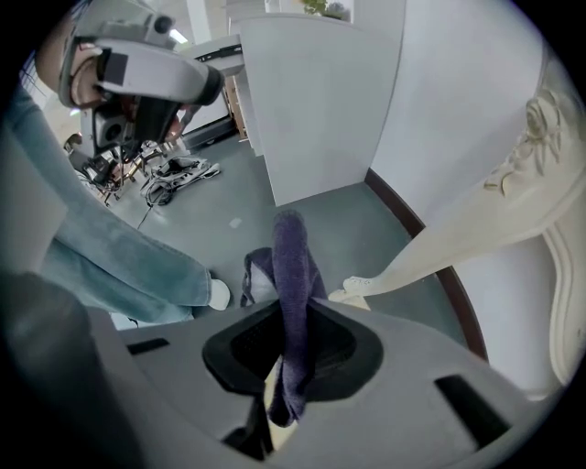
### Compute the norm of the vector from the point at (261, 204) to the white shoe seen at (217, 294). [centimeters]
50.4 cm

### The cloth seen at (291, 267) is how far from the camera? [centimeters]
9.5 cm

### How far is the cloth seen at (291, 267) to the point at (334, 317)? [centimeters]
4.3 cm

### Guess how far the white shoe seen at (217, 294) is from the lens. [centimeters]
48.9 cm

### Which is the closer of the two, the point at (334, 317) or the point at (188, 133)?
the point at (334, 317)

### What is the depth value of the point at (179, 183)? [centimeters]
87.1 cm

### Which one is less deep in the scene, the point at (261, 204) or the point at (311, 112)?
the point at (311, 112)

### Camera-to-point at (410, 174) range? [centimeters]
49.9 cm

